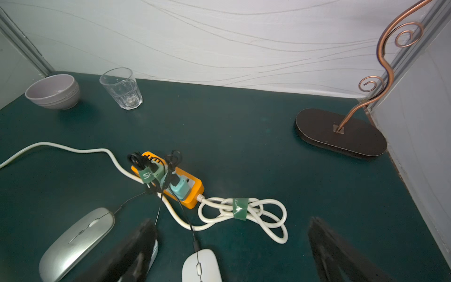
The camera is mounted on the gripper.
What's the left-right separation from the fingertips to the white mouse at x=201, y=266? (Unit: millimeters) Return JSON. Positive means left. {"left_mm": 48}
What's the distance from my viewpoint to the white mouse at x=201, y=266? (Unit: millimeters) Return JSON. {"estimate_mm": 254}
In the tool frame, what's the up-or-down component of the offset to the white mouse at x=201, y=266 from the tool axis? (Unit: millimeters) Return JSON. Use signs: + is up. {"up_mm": -198}
